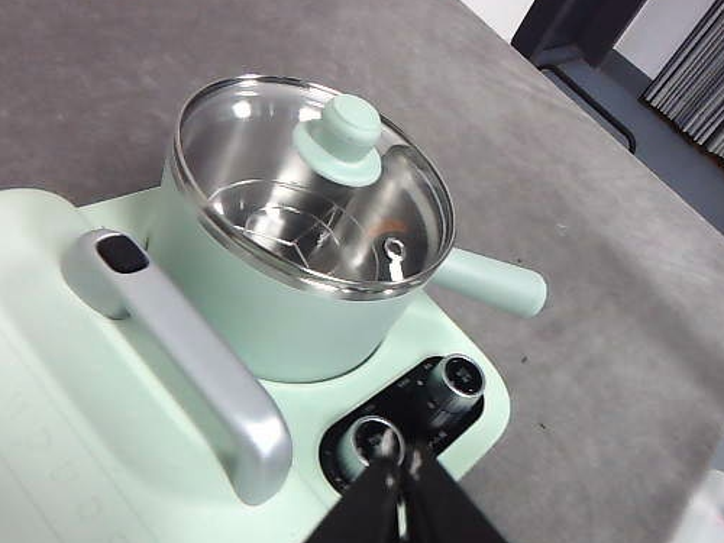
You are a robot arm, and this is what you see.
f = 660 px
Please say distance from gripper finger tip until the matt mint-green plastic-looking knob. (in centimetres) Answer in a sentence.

The Euclidean distance from the gripper fingertips to the matt mint-green plastic-looking knob is 23.2 cm.

